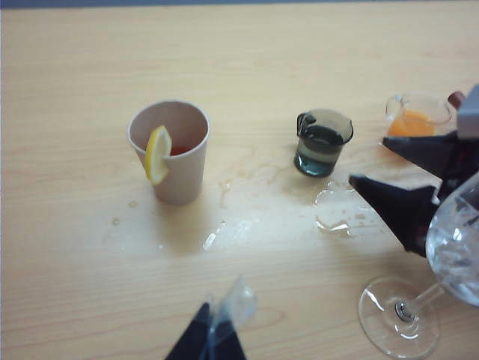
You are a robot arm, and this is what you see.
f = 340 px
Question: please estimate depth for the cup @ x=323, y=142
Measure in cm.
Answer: ~37.1 centimeters.

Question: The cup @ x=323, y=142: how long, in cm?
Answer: ~8.1 centimeters.

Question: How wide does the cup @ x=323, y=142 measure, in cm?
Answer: ~5.2 centimeters.

